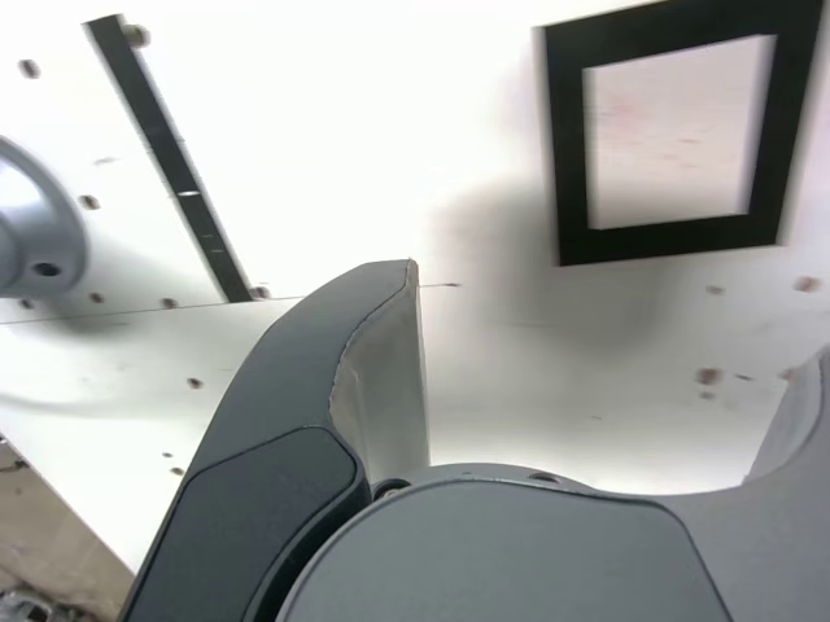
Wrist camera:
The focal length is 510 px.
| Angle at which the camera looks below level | 53° |
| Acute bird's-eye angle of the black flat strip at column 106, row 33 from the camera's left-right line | 77° |
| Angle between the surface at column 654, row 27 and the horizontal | 0° |
